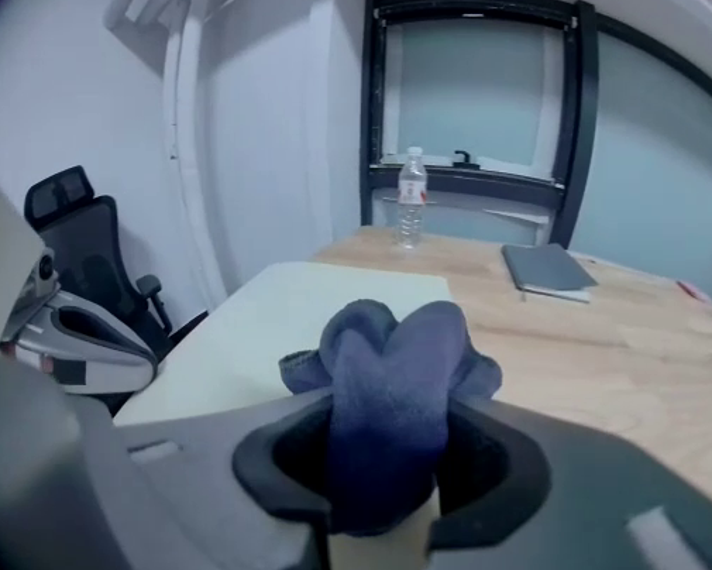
**What's the z-distance of the bunched dark blue cloth at [385, 381] from the camera? I need it in cm.**
8.6

**Compute the depth of point [379, 244] in camera coordinates. I need it in cm.**
53.9

**So how far away from us is point [449, 172] in this picture? I need it in cm.**
79.5

**What is the depth value of point [460, 399]? I need it in cm.**
8.0

